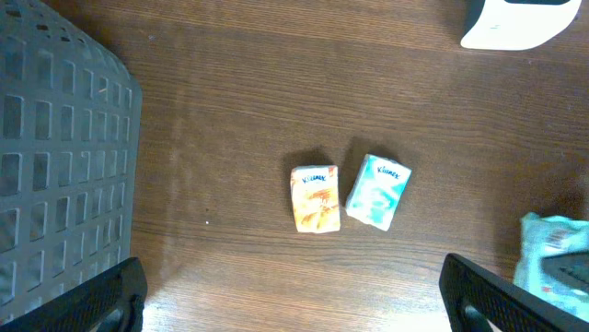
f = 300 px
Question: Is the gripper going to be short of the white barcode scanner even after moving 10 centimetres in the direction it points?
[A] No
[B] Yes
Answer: B

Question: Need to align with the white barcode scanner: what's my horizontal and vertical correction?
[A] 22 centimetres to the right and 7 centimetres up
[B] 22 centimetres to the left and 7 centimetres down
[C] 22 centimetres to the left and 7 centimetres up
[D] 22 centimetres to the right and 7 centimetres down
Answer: A

